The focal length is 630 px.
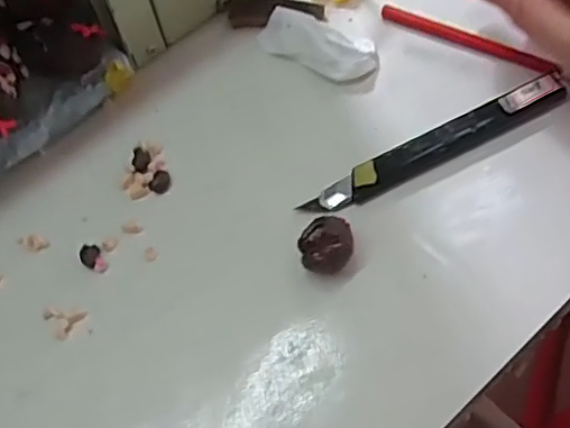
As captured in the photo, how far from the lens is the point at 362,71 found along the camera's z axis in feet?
1.080

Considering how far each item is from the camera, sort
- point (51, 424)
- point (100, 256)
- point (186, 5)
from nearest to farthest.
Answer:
point (51, 424), point (100, 256), point (186, 5)

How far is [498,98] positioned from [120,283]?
0.201m

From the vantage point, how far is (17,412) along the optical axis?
0.881 feet

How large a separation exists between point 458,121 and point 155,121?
0.493ft

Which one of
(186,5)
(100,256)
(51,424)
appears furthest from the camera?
(186,5)

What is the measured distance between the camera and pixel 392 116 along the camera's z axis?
12.55 inches

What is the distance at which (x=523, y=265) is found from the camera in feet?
0.964

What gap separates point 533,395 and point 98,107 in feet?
2.380

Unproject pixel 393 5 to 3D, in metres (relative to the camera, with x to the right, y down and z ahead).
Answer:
(0.060, -0.112, 0.357)

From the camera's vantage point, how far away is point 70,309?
28.7 centimetres

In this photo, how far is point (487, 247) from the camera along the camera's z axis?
0.980 ft

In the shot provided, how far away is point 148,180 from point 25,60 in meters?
0.082

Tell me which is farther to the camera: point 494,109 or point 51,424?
point 494,109

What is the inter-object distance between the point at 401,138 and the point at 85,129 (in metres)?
0.156

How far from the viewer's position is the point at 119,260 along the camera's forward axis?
29.8cm

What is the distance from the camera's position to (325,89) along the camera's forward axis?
33.2cm

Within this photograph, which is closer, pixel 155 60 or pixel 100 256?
pixel 100 256

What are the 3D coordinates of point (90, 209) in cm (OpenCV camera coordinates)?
(-9.1, -0.1, 31.2)

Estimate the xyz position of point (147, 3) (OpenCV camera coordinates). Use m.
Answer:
(-0.064, -0.099, 0.327)

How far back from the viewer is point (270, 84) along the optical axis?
0.339 meters

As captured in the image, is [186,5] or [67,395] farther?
[186,5]

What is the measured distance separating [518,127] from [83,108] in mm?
214
